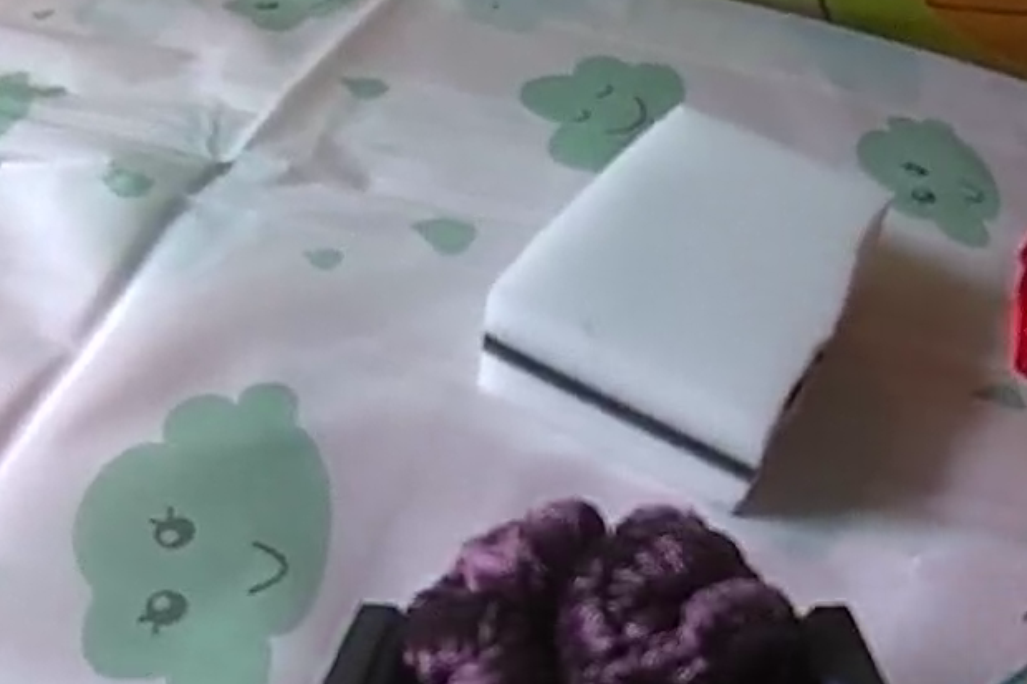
I'm about to grab the white sponge block. How wide is it? I'd say 5.7 cm.
